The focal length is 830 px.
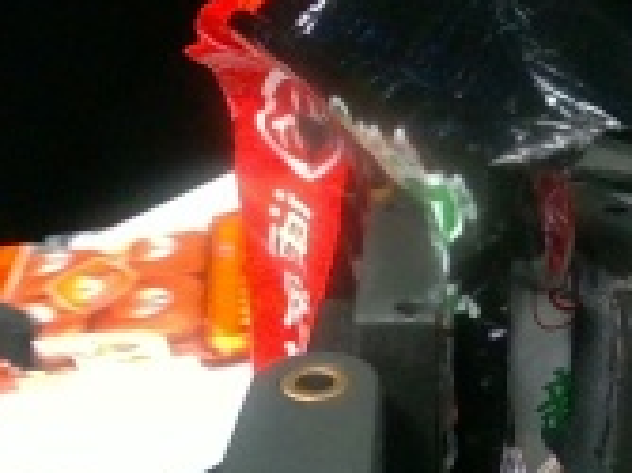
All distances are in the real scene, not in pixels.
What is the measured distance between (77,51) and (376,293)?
1229 mm

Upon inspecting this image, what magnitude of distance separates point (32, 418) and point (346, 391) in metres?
0.513

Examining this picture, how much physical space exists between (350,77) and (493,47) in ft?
0.054

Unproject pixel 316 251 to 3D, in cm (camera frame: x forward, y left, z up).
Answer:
(13.6, 0.0, -0.2)

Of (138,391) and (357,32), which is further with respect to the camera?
(138,391)

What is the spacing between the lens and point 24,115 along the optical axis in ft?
3.965

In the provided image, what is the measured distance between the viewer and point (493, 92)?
84 mm

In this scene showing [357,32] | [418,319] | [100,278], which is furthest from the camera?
[100,278]

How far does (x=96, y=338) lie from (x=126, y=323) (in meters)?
0.021

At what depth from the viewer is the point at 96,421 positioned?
1.725 feet

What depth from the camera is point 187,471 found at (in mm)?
479

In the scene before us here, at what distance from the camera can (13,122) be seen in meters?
1.201

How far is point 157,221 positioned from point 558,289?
25.57 inches

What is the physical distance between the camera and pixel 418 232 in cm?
8.9

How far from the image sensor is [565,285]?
85 mm

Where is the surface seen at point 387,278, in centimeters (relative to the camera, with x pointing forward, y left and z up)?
(8.2, -0.7, -0.4)

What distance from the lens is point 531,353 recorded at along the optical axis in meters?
0.085

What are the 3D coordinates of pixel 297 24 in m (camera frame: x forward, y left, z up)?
(0.102, 0.002, 0.026)

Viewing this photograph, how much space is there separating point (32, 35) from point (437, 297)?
1205 mm

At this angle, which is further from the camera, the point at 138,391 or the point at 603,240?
the point at 138,391

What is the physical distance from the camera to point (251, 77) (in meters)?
0.132

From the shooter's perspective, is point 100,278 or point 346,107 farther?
point 100,278

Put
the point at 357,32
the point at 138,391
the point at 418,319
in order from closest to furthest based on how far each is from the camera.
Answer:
the point at 418,319, the point at 357,32, the point at 138,391
